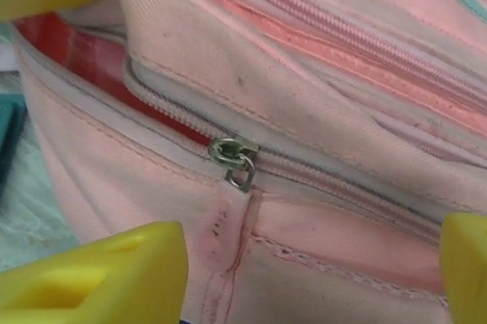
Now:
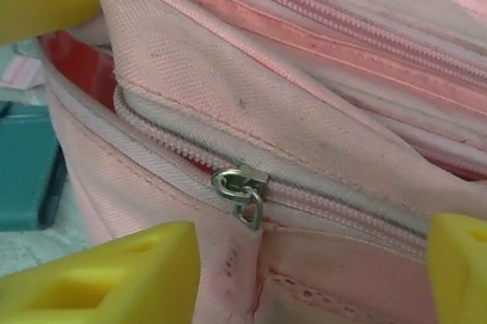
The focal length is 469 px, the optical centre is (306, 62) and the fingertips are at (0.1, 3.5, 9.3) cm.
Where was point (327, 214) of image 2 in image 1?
[307, 181]
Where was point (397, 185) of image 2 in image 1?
[369, 154]
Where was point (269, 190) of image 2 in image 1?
[259, 159]
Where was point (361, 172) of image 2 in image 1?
[341, 142]
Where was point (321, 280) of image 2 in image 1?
[298, 240]
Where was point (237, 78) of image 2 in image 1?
[238, 59]
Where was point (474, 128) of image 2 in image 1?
[425, 115]
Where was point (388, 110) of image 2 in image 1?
[357, 95]
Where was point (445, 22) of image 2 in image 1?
[402, 26]
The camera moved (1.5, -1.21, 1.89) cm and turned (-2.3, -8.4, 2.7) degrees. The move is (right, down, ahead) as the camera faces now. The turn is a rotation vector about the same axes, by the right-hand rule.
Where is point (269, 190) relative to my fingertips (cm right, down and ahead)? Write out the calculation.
Same point in image 1: (259, 159)
Lens distortion: small
With the camera's turn undone = (259, 159) rotated by (2.3, 8.4, -2.7) degrees = (332, 140)
Disparity in x = 332 − 269 = 63 px
Pixels from centre = 332 − 306 = 26 px
Depth = (focal length × move right − pixels from centre × move ahead) / disparity = (469 × 1.5 − 26 × 1.89) / 63 = (703.5 − 49.14) / 63 = 654.36 / 63 = 10.4 cm
Right of the camera = (x − centre x) × depth / focal length = (269 − 306) × 10.4 / 469 = -0.8 cm
Down from the camera = (y − centre y) × depth / focal length = (190 − 62) × 10.4 / 469 = 2.8 cm
From the fingertips = (right, down, depth) − fingertips = (-0.8, 2.8, 10.4) − (0.1, 3.5, 9.3) = (-0.9, -0.7, 1.1) cm
Is that point where the fingertips would close? maybe
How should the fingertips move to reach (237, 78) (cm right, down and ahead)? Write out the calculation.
Same point in image 1: (238, 59)
Lens distortion: small
With the camera's turn undone = (238, 59) rotated by (2.3, 8.4, -2.7) degrees = (307, 42)
Disparity in x = 307 − 237 = 70 px
Pixels from centre = 307 − 306 = 1 px
Depth = (focal length × move right − pixels from centre × move ahead) / disparity = (469 × 1.5 − 1 × 1.89) / 70 = (703.5 − 1.89) / 70 = 701.61 / 70 = 10.0 cm
Right of the camera = (x − centre x) × depth / focal length = (237 − 306) × 10.0 / 469 = -1.5 cm
Down from the camera = (y − centre y) × depth / focal length = (78 − 62) × 10.0 / 469 = 0.3 cm
From the fingertips = (right, down, depth) − fingertips = (-1.5, 0.3, 10.0) − (0.1, 3.5, 9.3) = (-1.6, -3.2, 0.7) cm
Is that point where the fingertips would close? no
